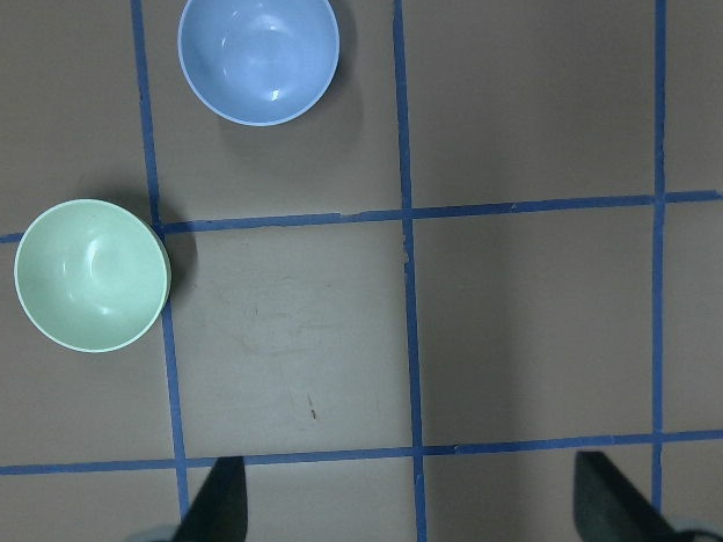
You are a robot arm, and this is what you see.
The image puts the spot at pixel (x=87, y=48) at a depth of 506 millimetres.
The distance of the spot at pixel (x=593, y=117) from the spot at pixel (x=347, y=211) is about 249 millimetres.
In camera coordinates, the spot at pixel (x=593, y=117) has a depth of 505 millimetres.
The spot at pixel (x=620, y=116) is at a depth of 505 millimetres.
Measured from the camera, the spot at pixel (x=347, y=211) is 519 millimetres away.
